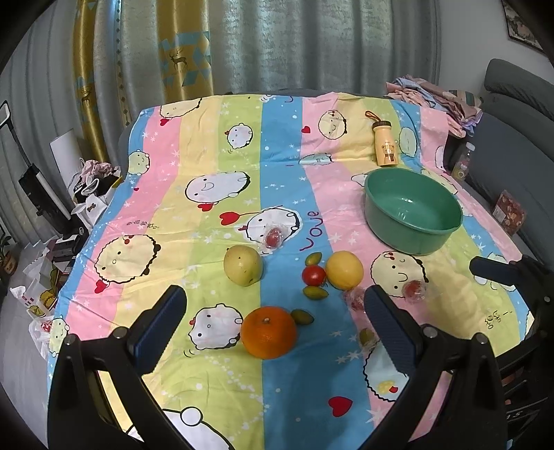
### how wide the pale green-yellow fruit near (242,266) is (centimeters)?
5.5 cm.

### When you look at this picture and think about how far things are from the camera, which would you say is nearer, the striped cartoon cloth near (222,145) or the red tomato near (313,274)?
The red tomato.

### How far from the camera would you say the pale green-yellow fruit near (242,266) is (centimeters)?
27.7 cm.

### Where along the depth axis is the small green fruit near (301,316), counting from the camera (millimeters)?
248 mm.

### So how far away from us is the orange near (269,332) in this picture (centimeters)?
20.3 cm.

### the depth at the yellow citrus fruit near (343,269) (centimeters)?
26.8 cm.

